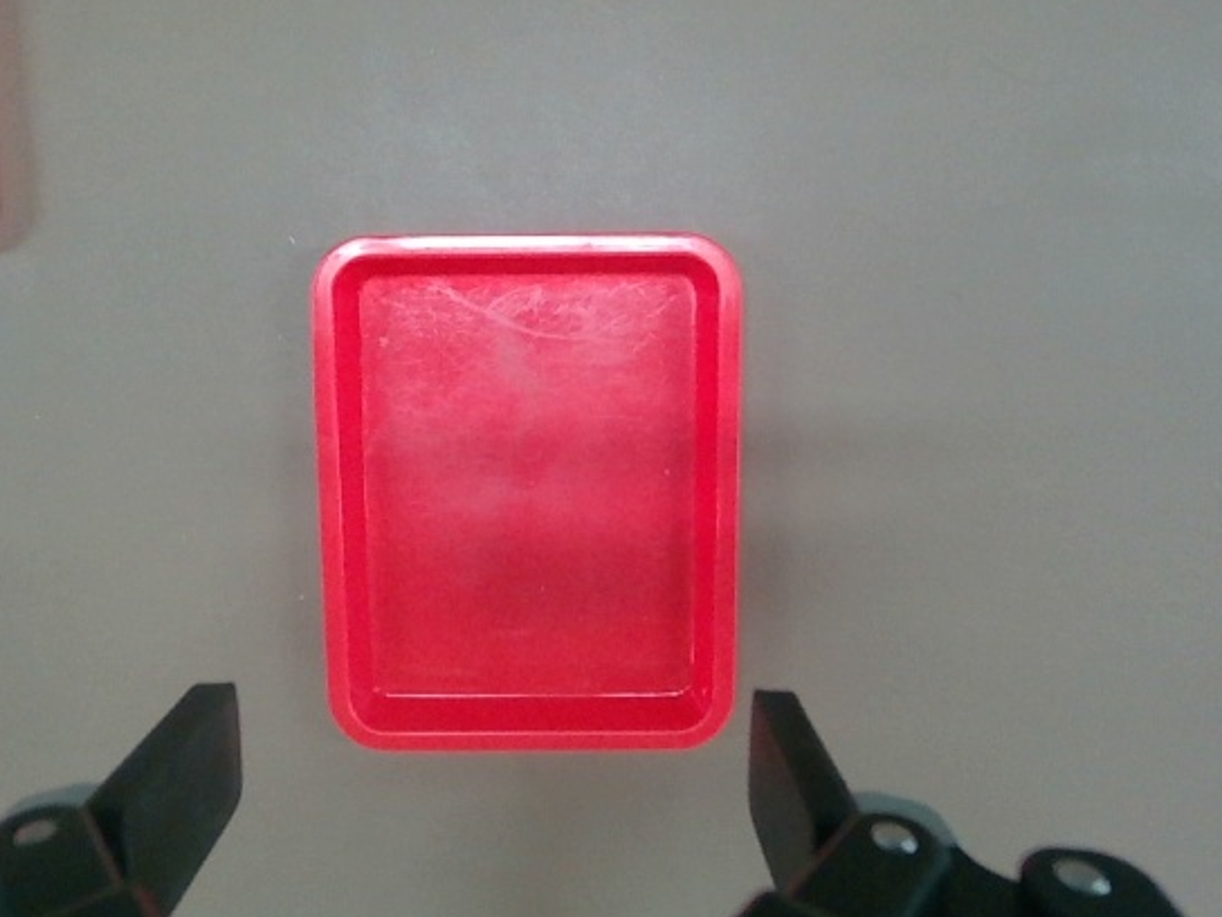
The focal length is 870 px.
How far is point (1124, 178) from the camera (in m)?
0.552
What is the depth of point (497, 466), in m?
0.577
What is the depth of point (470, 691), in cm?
59.5
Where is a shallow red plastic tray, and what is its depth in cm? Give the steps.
Location: (342, 504)
Edges: (527, 238), (531, 750)
Span in the image = √((531 − 527)² + (750 − 238)²) = 512 px
Real span ≈ 33.1 cm
Depth = focal length × real span / span in the image = 870 × 33.1 / 512 = 56.2 cm
